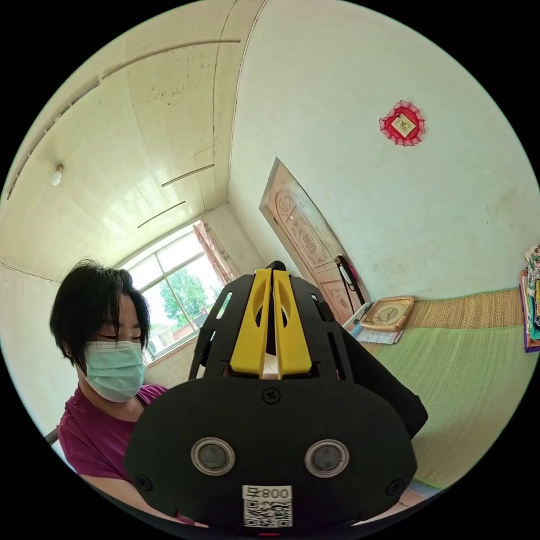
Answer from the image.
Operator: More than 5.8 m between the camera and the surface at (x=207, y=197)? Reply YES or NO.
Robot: NO.
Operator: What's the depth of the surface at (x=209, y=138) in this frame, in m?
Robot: It's about 1.55 m away.
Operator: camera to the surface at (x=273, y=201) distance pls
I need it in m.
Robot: Around 2.11 m.
